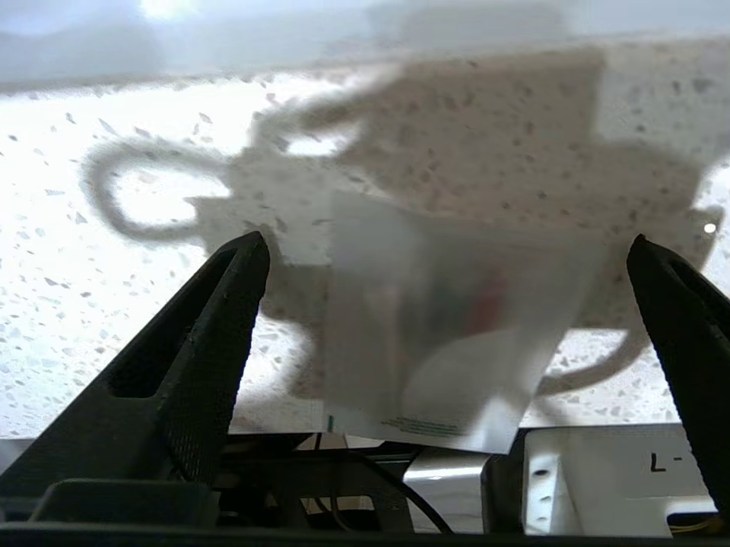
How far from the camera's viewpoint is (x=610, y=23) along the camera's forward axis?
95mm

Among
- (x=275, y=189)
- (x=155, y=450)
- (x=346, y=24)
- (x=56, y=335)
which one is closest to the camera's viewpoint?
(x=155, y=450)

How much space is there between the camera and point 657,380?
0.150 m

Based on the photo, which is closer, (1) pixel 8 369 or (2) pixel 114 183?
(2) pixel 114 183

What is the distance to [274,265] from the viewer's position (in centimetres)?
13.7

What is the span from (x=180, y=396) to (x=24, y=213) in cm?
8.3

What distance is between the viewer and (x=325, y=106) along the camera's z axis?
0.355 feet

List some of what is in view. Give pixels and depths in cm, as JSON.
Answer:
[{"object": "speckled counter", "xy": [37, 305], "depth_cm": 15.5}]

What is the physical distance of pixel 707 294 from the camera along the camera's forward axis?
0.097 meters

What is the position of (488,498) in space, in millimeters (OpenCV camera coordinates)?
(84, 154, 327)

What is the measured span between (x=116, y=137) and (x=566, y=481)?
0.964 ft

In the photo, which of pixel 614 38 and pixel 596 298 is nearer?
pixel 614 38

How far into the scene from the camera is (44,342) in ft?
0.541

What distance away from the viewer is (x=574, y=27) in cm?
9.6

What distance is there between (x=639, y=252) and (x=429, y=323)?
2.26 inches

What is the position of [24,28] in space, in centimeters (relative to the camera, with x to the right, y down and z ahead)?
(-7.0, -5.0, 10.8)

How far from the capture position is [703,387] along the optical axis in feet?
0.290

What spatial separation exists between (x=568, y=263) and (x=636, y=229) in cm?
1.9
